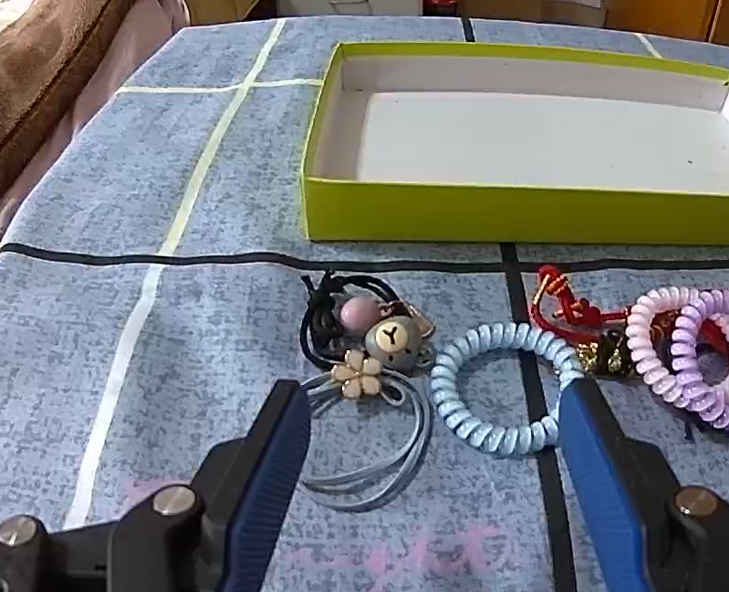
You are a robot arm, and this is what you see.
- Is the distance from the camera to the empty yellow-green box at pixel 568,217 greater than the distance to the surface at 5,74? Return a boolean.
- false
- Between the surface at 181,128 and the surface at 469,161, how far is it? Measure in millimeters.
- 178 millimeters
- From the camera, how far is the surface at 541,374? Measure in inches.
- 7.8 inches
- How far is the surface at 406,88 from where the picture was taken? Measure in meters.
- 0.340 meters
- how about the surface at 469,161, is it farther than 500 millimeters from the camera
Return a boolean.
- false
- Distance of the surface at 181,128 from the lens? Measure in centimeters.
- 32.5 centimeters
